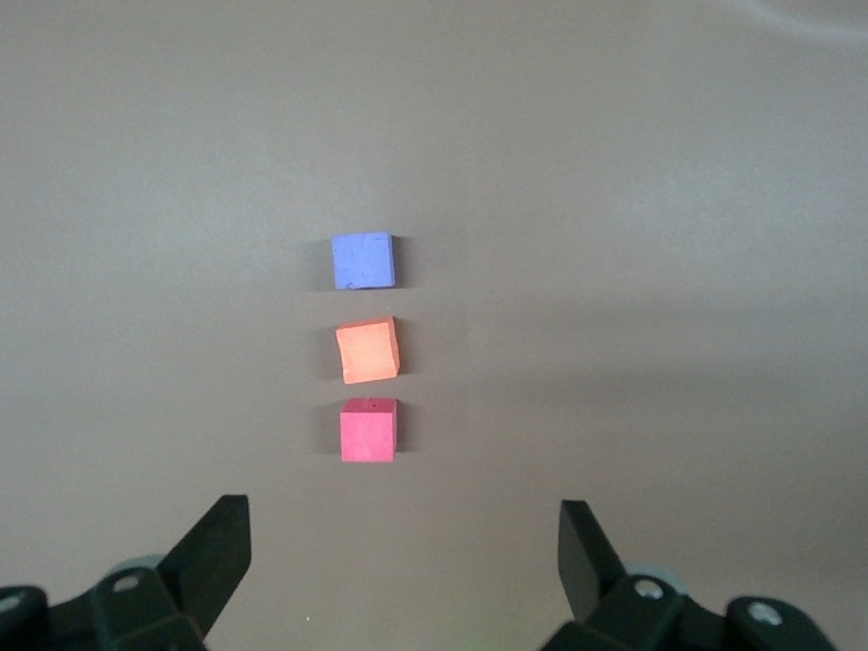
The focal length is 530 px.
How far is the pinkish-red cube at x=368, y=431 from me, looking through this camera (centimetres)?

approximately 60.3 centimetres

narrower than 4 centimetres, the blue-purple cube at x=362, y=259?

no

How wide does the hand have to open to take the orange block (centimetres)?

approximately 6.5 centimetres

